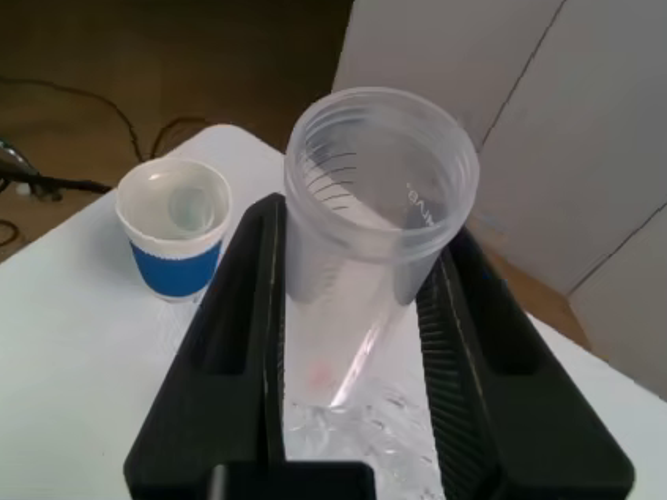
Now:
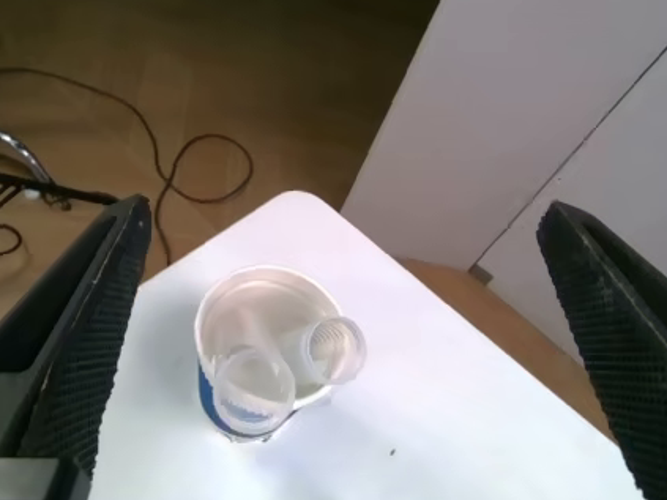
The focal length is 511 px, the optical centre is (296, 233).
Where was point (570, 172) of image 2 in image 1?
[513, 107]
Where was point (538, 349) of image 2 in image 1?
[510, 279]
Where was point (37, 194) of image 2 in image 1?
[27, 190]
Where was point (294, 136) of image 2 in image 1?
[265, 111]
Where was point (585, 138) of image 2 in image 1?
[521, 72]
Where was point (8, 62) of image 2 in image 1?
out of view
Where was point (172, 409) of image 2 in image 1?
[120, 284]
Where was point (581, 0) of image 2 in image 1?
out of view
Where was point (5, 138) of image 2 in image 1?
out of view
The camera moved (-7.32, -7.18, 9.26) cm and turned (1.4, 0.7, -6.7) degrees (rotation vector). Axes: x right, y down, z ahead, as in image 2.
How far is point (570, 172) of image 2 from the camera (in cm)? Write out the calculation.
In image 1: (513, 107)
Lens distortion: small
With the camera's turn undone = (513, 107) rotated by (-1.4, -0.7, 6.7) degrees = (517, 146)
Disparity in x = 517 − 570 = -53 px
Pixels from centre = 517 − 296 = 221 px
Depth = (focal length × move right − pixels from centre × move ahead) ÷ disparity = (511 × (-7.32) − 221 × 9.26) ÷ (-53) = (-3740.52 − 2046.46) ÷ (-53) = -5786.98 ÷ (-53) = 109.2 cm
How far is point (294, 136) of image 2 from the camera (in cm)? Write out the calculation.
In image 1: (265, 111)
Lens distortion: small
With the camera's turn undone = (265, 111) rotated by (-1.4, -0.7, 6.7) degrees = (273, 121)
Disparity in x = 273 − 294 = -21 px
Pixels from centre = 273 − 296 = -23 px
Depth = (focal length × move right − pixels from centre × move ahead) ÷ disparity = (511 × (-7.32) − (-23) × 9.26) ÷ (-21) = (-3740.52 − (-212.98)) ÷ (-21) = -3527.54 ÷ (-21) = 168.0 cm
